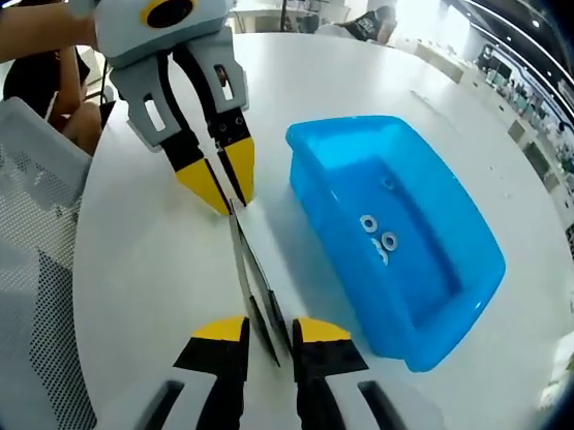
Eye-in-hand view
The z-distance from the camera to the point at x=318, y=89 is 287mm.
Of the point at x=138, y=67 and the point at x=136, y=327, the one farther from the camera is the point at x=136, y=327.
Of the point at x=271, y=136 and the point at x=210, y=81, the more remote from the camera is the point at x=271, y=136.
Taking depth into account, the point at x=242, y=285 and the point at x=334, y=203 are 76mm apart.
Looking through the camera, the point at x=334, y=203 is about 115mm away.
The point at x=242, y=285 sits 132mm from the camera.
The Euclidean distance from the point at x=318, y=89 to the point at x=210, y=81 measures 225mm.
